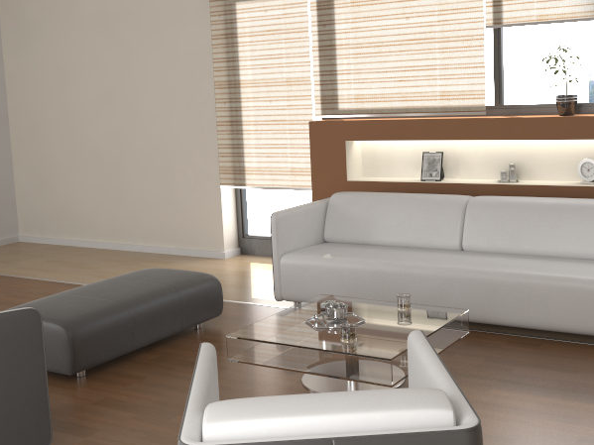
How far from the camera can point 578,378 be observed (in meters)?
4.36

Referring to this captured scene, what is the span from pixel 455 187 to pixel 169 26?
9.93ft

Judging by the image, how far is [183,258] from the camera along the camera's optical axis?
7.89 metres

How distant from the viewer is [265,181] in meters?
7.40

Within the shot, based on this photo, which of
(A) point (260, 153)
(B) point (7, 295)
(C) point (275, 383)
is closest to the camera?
(C) point (275, 383)

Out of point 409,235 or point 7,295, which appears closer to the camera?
point 409,235

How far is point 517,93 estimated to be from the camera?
639 centimetres

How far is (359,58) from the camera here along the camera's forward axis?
6.73 metres

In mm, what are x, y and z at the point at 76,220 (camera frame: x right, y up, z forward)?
(-2181, 21, 8732)

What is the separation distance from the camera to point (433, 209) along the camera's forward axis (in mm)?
5889

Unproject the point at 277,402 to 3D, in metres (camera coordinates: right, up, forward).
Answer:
(-0.05, -0.46, 2.25)

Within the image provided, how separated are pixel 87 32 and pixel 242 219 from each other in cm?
234

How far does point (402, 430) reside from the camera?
2.15 meters

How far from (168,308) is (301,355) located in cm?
133

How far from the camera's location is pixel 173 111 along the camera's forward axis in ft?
25.7

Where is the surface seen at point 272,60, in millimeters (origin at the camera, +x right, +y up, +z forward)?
(-203, 1324, 7169)

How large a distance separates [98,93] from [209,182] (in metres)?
1.52

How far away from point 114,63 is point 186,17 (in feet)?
3.17

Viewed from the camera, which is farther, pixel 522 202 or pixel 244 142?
pixel 244 142

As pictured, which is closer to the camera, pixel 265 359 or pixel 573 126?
pixel 265 359

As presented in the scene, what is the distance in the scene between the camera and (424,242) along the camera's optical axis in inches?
232

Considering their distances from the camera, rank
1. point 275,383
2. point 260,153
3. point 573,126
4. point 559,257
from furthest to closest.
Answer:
point 260,153
point 573,126
point 559,257
point 275,383

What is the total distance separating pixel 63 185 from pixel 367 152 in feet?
11.1
